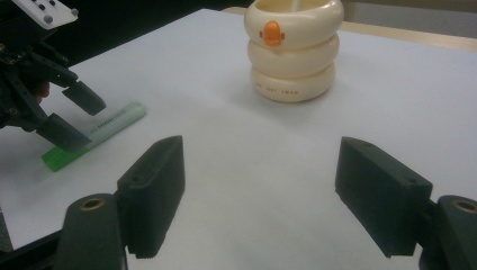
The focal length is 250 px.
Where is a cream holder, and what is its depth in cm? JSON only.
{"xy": [294, 43], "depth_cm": 23.3}
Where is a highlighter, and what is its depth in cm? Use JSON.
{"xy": [56, 158], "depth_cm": 25.6}
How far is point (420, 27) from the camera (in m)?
1.789
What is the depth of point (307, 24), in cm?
22.5
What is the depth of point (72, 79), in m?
0.270
